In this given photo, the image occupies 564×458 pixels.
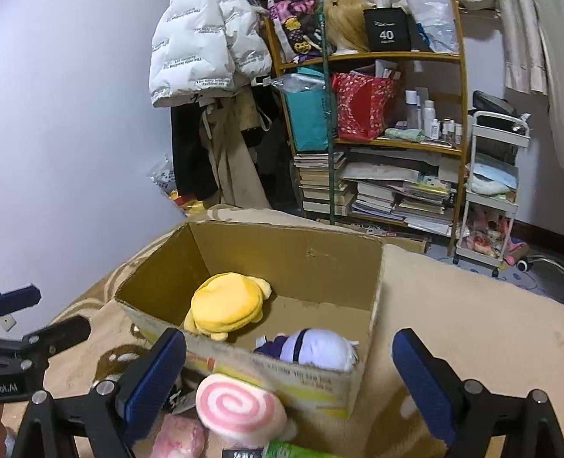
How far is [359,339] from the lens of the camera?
26.9 centimetres

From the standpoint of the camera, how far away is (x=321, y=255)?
28.1 centimetres

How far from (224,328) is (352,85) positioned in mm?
866

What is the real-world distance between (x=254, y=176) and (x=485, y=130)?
0.914m

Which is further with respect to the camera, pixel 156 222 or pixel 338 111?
pixel 156 222

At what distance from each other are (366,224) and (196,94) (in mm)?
855

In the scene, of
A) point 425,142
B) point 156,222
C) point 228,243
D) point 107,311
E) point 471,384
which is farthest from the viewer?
point 156,222

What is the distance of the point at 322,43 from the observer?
80.9 centimetres

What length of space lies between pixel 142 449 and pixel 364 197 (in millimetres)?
1048

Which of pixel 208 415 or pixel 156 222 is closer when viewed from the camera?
pixel 208 415

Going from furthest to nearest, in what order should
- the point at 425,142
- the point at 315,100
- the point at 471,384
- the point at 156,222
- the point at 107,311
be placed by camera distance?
the point at 156,222 → the point at 315,100 → the point at 425,142 → the point at 107,311 → the point at 471,384

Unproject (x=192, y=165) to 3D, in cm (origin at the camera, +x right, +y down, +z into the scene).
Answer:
(-38.1, -27.7, 108.6)

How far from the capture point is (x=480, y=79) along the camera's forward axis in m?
0.707

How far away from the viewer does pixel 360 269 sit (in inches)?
10.56

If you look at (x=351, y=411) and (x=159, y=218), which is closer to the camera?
(x=351, y=411)

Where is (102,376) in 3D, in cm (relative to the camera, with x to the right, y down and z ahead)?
(-25.5, 19.6, 27.1)

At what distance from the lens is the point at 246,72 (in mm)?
865

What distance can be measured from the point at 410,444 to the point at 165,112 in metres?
1.451

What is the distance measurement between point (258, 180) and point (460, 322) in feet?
3.327

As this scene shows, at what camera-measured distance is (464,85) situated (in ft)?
1.920

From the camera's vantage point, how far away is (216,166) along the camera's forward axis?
1155 mm

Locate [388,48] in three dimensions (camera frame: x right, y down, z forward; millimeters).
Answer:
(337, -600, 686)

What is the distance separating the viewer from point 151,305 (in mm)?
279
